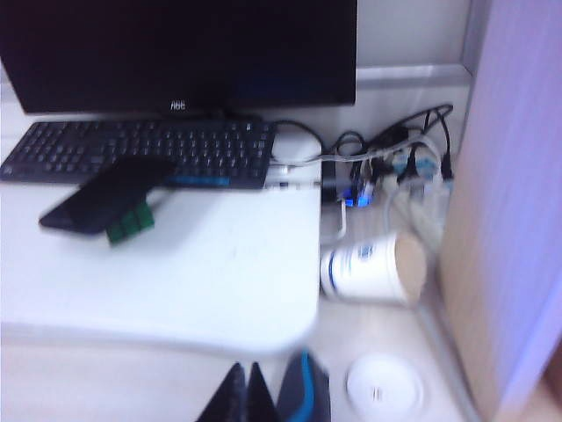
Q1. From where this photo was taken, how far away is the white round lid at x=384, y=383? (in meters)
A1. 0.376 meters from the camera.

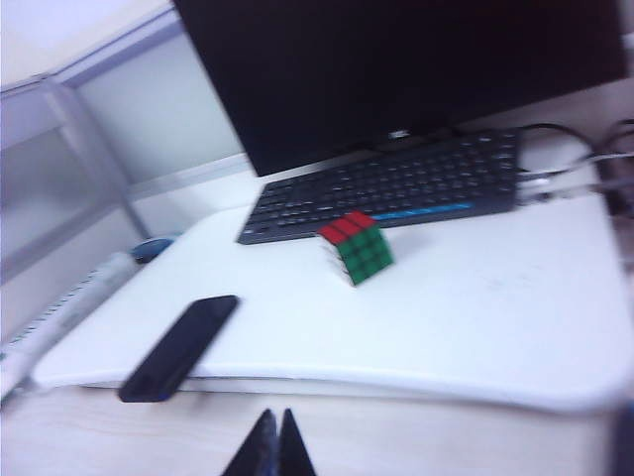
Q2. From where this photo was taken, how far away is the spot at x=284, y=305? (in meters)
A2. 0.529 meters from the camera.

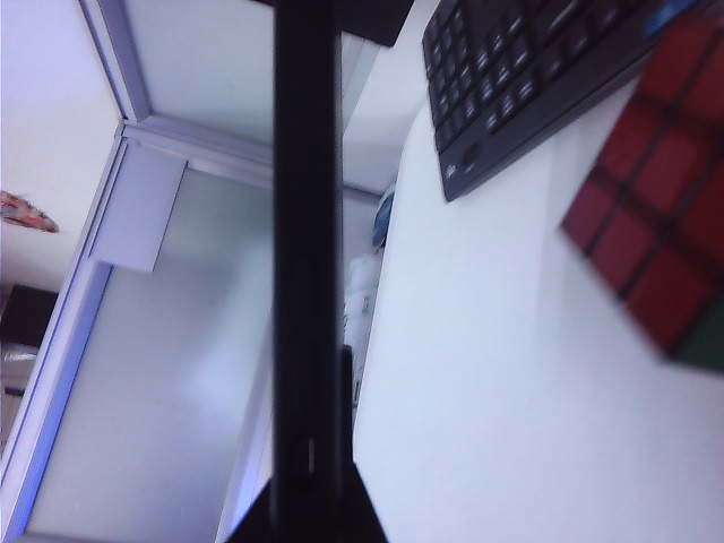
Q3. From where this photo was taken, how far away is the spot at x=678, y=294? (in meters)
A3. 0.096 meters from the camera.

